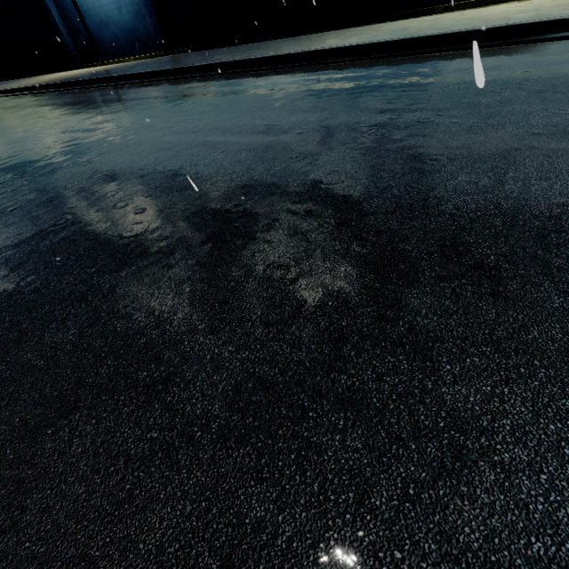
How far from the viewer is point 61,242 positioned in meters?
2.58

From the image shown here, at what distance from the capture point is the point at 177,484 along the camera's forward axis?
107 cm

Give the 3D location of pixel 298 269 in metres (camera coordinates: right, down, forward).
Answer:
(0.09, -0.09, 1.84)

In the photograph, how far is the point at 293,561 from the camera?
0.88 meters

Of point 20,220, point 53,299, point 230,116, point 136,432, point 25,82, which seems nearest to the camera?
point 136,432

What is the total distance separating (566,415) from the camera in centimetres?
105

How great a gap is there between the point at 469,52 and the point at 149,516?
28.4 feet

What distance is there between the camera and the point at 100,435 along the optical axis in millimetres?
1251

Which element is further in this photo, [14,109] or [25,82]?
[25,82]

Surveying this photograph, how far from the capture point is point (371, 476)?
1001 mm

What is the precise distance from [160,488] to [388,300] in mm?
1324

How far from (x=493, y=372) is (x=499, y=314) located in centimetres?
34

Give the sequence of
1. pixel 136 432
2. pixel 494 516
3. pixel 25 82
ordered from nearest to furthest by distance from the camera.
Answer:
1. pixel 494 516
2. pixel 136 432
3. pixel 25 82

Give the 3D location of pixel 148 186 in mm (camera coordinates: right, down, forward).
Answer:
(-1543, -1118, 3238)

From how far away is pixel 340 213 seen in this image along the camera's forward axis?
2.24m

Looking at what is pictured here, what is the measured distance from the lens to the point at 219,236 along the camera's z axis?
7.41ft

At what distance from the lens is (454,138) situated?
116 inches

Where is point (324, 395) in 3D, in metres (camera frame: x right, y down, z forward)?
(0.18, 0.48, 1.23)

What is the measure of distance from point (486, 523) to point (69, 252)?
308 cm

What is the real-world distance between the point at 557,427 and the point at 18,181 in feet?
19.8

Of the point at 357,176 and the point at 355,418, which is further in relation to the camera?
the point at 357,176

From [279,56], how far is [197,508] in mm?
10272

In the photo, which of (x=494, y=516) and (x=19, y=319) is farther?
(x=19, y=319)
